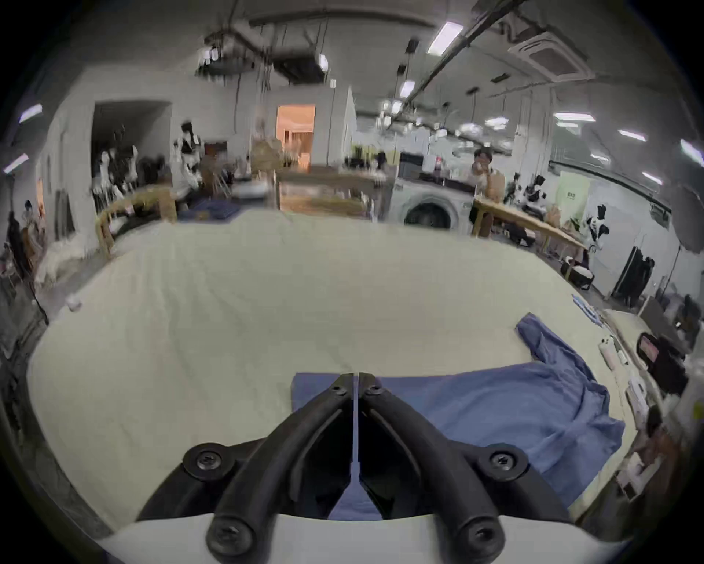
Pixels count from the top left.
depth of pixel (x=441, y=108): 16 feet
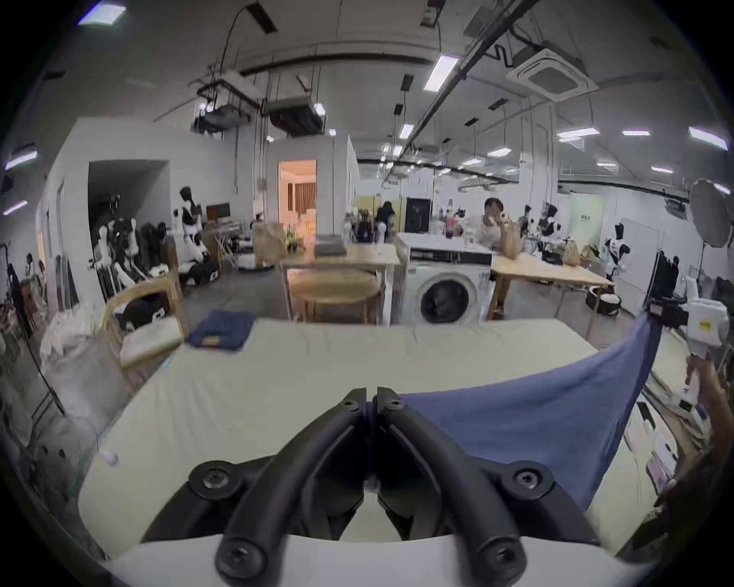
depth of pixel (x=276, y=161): 16 feet
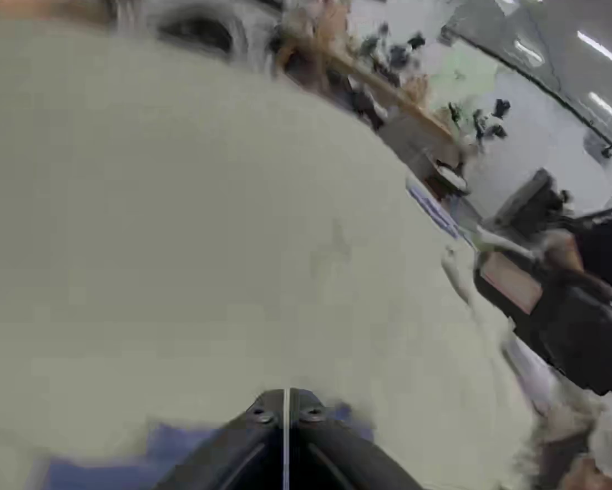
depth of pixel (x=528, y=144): 13 feet
